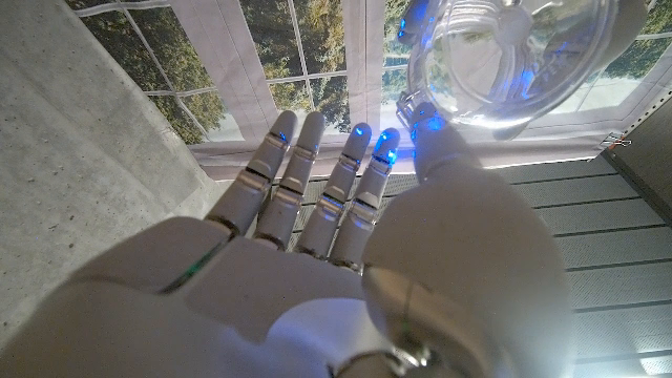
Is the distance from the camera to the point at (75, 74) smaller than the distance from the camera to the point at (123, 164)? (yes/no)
yes
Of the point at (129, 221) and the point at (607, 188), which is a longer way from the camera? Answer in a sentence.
The point at (607, 188) is farther.
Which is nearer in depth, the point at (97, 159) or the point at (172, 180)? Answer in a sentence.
The nearer one is the point at (97, 159).
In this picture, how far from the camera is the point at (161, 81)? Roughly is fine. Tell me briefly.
66 centimetres or so.
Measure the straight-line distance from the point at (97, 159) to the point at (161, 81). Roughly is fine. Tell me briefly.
Roughly 25 centimetres in a straight line.
